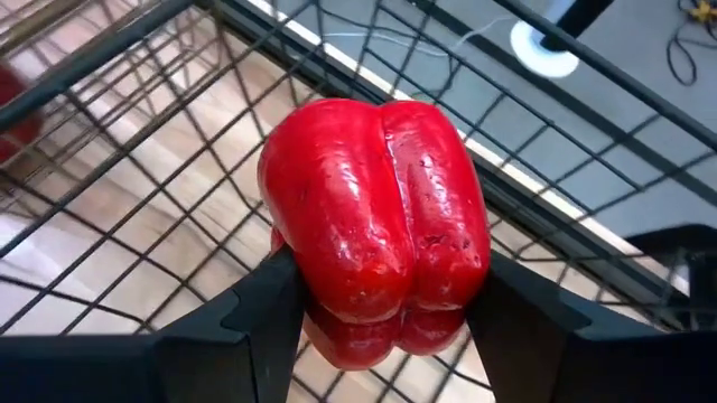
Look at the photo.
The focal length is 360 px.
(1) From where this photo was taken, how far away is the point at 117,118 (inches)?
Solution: 9.2 inches
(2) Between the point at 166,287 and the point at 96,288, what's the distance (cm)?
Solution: 3.7 centimetres
